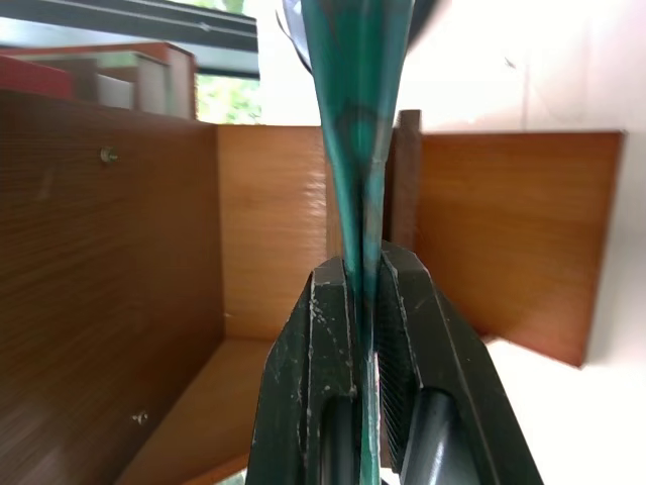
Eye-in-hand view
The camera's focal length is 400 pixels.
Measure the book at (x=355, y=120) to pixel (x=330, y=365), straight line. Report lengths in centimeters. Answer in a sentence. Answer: Taking depth into account, the book at (x=355, y=120) and pixel (x=330, y=365) are 4.4 centimeters apart.
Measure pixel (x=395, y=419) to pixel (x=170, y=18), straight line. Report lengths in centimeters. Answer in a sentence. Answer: Taking depth into account, pixel (x=395, y=419) and pixel (x=170, y=18) are 119.6 centimeters apart.
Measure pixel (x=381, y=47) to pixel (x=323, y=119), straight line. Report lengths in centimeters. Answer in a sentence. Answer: Taking depth into account, pixel (x=381, y=47) and pixel (x=323, y=119) are 1.6 centimeters apart.
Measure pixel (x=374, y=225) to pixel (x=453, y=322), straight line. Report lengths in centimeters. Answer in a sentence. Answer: Taking depth into account, pixel (x=374, y=225) and pixel (x=453, y=322) are 2.3 centimeters apart.
